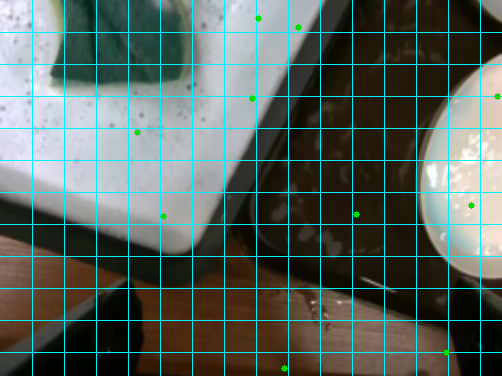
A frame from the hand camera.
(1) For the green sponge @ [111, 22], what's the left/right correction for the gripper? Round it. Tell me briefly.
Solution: Probably 3 inches left.
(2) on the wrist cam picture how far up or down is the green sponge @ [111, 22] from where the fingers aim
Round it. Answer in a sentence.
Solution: You need 2 inches up.
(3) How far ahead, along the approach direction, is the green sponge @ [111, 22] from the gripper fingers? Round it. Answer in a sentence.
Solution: The green sponge @ [111, 22] is 5 inches ahead.
